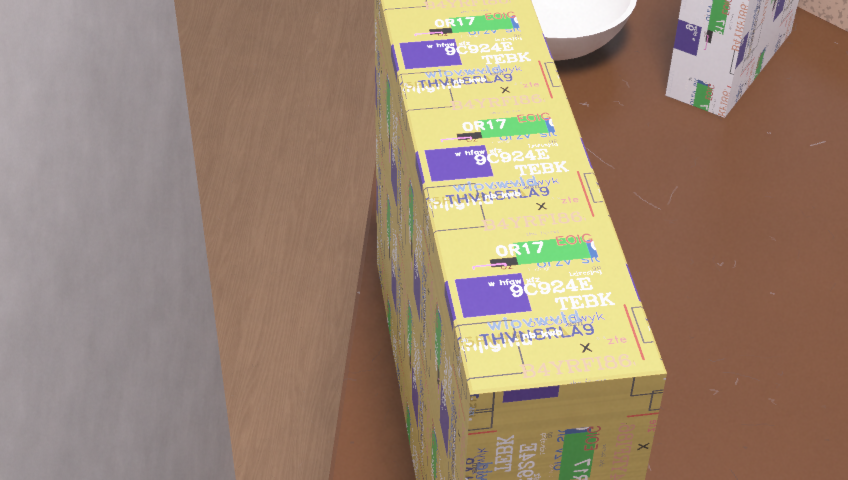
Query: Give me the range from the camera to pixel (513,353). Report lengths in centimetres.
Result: 39.2 centimeters
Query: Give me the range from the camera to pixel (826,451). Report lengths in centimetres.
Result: 56.9 centimeters
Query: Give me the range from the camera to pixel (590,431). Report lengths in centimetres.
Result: 40.2 centimeters
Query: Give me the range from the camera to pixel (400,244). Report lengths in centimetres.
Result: 53.0 centimeters
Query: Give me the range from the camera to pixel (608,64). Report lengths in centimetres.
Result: 75.7 centimeters
